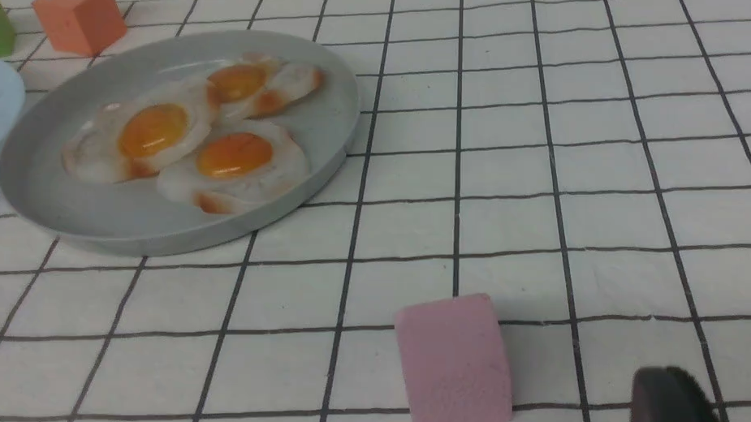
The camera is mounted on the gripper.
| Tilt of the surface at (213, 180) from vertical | 81° |
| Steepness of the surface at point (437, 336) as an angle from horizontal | 12° |
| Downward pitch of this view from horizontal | 41° |
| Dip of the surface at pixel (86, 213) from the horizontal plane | 3° |
